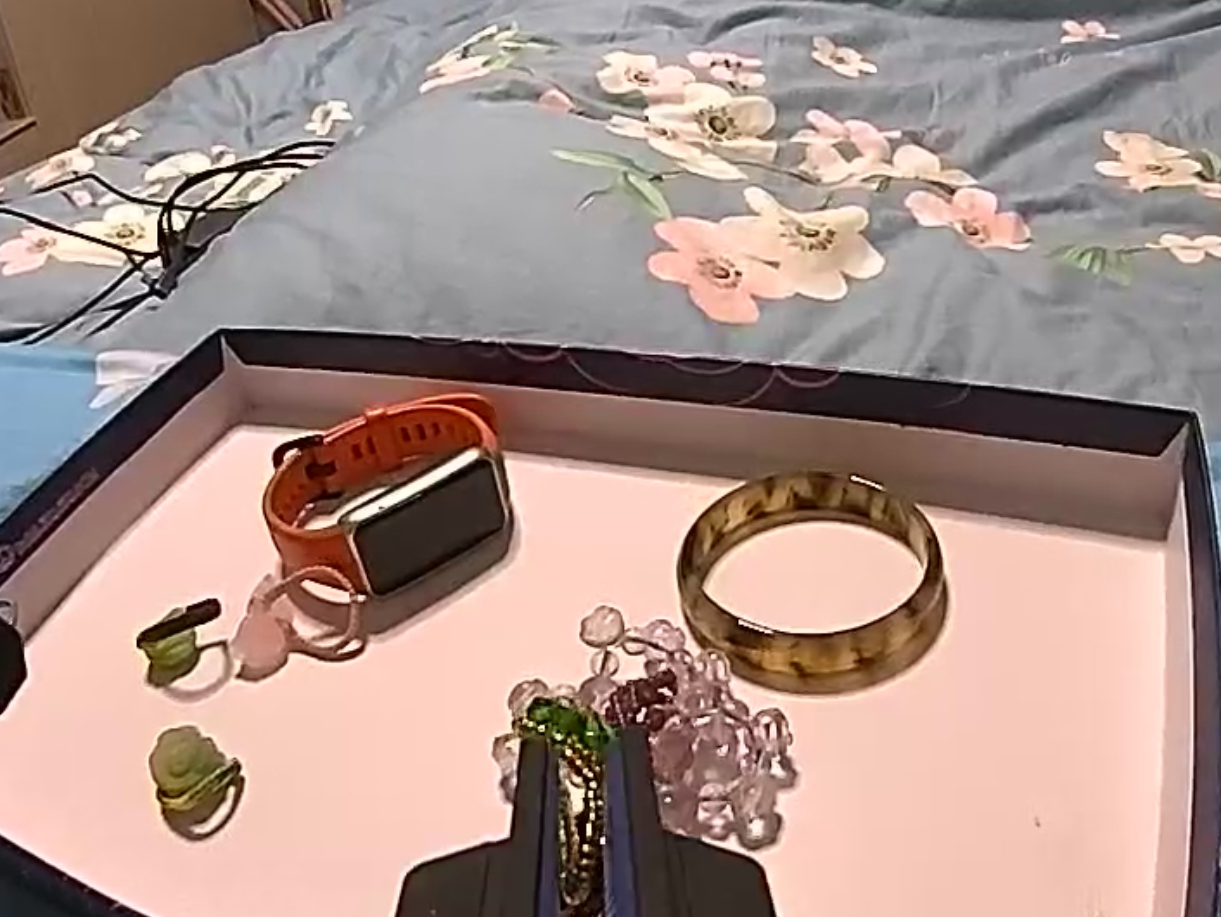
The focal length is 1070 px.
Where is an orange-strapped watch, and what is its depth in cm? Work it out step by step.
Location: (388, 493)
Opposite edges: (276, 541), (500, 455)
Apparent size = √((500 - 276)² + (541 - 455)²) = 240 px
True size ≈ 6.1 cm
Distance = focal length · true size / apparent size = 1070 · 6.1 / 240 = 27.2 cm
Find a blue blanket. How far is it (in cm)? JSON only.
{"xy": [964, 96], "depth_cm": 79.5}
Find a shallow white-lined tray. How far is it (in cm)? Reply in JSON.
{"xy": [1002, 822], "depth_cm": 18.6}
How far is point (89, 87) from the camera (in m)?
2.31
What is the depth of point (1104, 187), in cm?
63.9
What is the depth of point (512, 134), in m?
0.62
